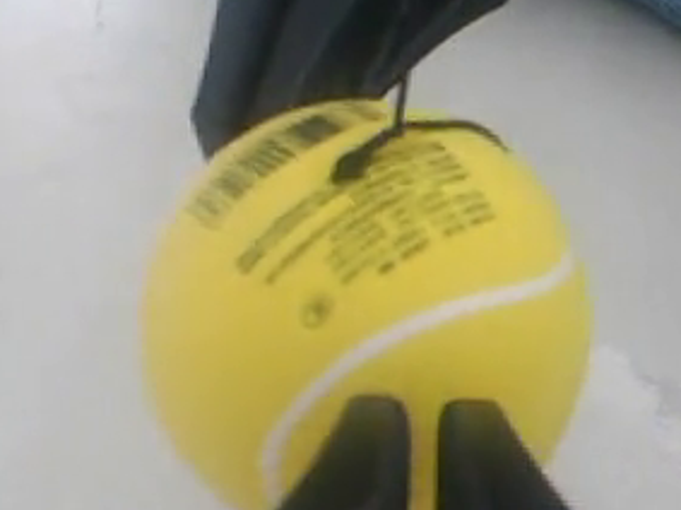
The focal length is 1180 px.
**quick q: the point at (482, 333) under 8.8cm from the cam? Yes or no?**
no

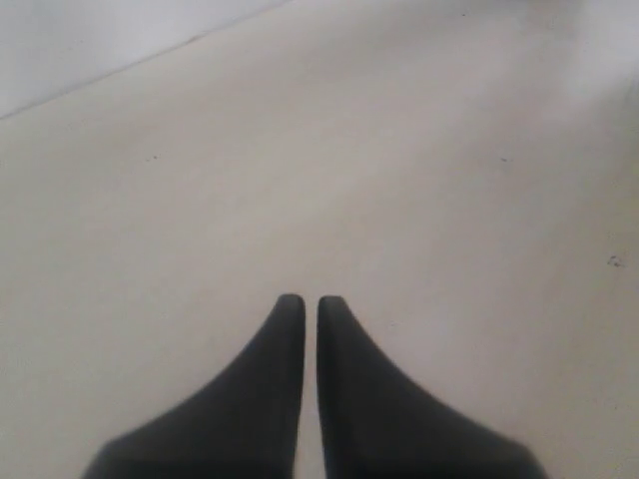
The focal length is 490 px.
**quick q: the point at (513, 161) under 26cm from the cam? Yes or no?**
no

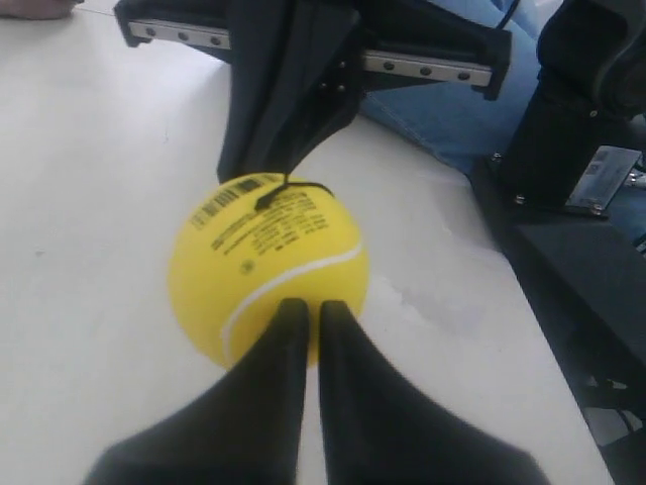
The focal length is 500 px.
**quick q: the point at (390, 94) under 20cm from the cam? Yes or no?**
no

